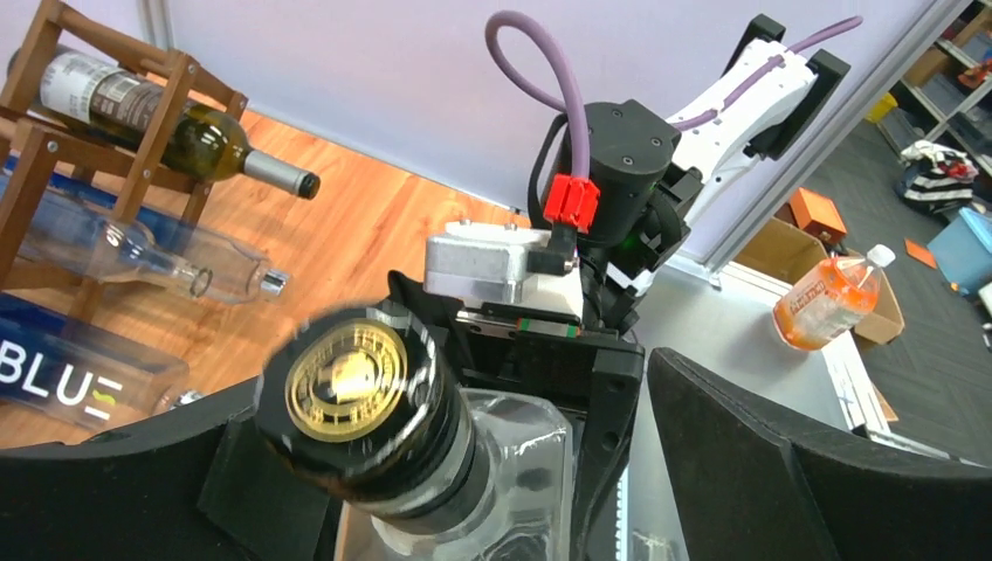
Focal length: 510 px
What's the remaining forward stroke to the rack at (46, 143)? 21.1 cm.
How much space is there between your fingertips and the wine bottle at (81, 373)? 40.3 cm.
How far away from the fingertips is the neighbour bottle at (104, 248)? 41.1 cm.
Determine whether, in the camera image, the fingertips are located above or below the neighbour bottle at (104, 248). Below.
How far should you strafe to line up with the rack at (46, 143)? 32.2 cm to the left.
